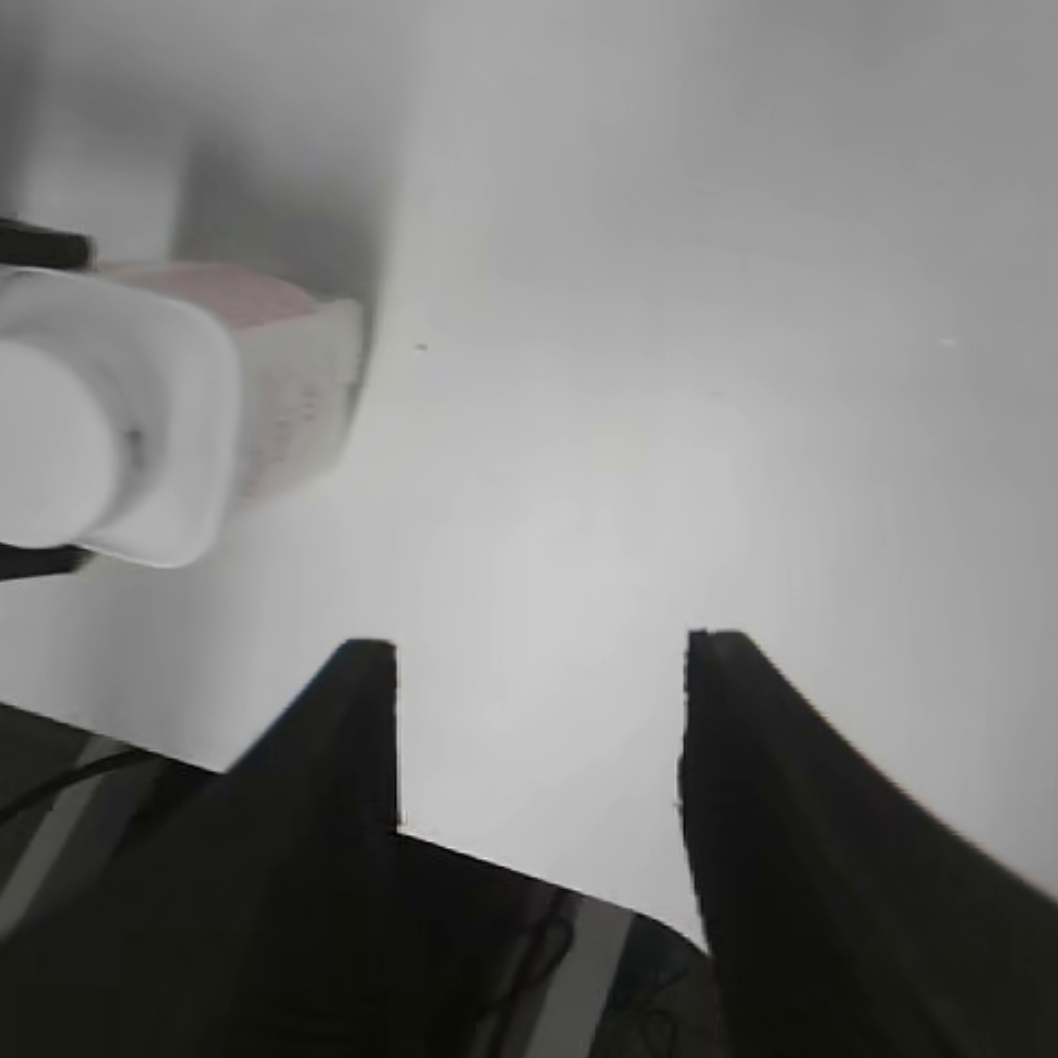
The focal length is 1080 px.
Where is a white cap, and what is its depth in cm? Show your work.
Location: (20, 419)
Edge pixels: (3, 340), (50, 544)
Apparent span = sqrt((50 - 3)**2 + (544 - 340)**2) = 209 px
True span ~ 3.7 cm
Depth = focal length * true span / apparent span = 1080 * 3.7 / 209 = 19.1 cm
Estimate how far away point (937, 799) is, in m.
0.319
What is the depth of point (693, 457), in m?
0.304
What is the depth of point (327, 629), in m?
0.337
